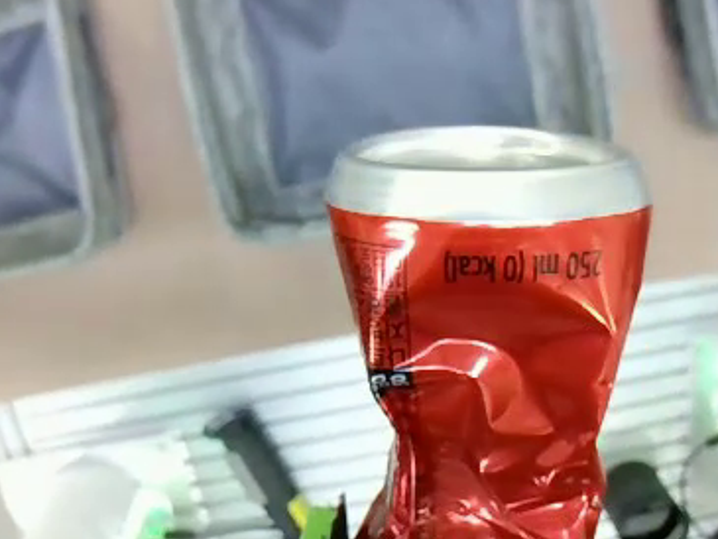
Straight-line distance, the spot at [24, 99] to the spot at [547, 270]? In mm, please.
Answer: 563mm.
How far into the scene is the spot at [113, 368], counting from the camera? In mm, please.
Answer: 609mm.
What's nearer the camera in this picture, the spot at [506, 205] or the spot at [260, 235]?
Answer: The spot at [506, 205].
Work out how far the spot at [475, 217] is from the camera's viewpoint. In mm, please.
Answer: 93mm.
